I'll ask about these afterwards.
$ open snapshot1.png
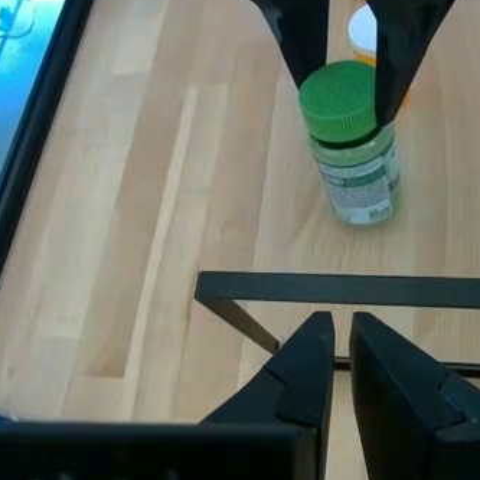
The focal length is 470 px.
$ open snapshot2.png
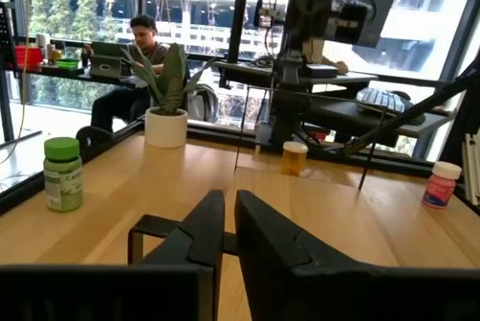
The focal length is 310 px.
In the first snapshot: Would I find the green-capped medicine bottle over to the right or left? right
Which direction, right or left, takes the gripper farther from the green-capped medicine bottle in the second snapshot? right
